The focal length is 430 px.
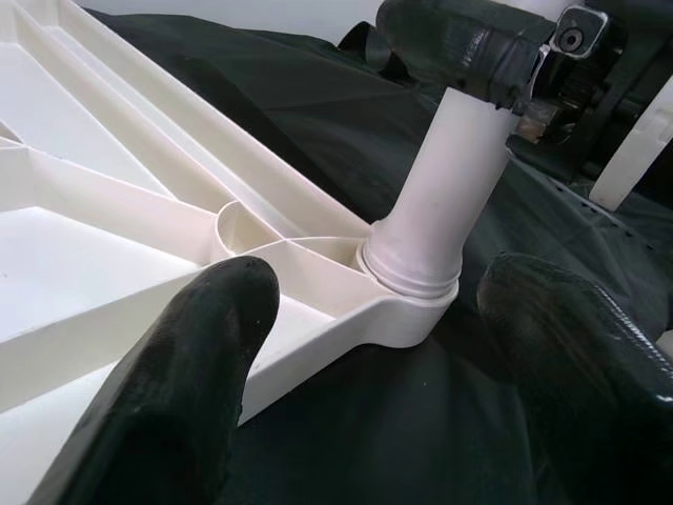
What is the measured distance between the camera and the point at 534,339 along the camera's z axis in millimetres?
77

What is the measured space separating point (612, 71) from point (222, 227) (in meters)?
0.155

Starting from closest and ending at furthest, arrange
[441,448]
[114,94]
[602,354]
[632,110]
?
[602,354] < [632,110] < [441,448] < [114,94]

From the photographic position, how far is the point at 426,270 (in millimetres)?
199

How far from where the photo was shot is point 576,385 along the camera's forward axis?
0.213ft

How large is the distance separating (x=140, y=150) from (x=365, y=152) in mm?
170

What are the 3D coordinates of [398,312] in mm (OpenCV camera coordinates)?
(26, 29, 199)

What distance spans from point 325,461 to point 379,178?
214mm

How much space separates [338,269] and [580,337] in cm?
13.6

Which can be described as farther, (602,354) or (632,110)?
(632,110)

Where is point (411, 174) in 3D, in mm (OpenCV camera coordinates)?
(31, -35, 194)

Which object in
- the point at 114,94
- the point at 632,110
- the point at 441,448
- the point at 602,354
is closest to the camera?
the point at 602,354

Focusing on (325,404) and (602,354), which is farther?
(325,404)

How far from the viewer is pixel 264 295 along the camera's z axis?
3.69 inches

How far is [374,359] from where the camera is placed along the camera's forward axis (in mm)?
200

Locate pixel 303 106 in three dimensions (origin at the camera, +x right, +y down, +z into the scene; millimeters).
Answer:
(-35, -127, 379)

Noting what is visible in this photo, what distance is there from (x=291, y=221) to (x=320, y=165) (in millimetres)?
81

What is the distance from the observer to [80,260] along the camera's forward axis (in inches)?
7.00

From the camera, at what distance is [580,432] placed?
6.5 centimetres

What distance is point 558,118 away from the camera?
0.419 feet

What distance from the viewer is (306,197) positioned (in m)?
0.240

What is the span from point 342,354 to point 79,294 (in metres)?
0.109

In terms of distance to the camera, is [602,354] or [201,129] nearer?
[602,354]
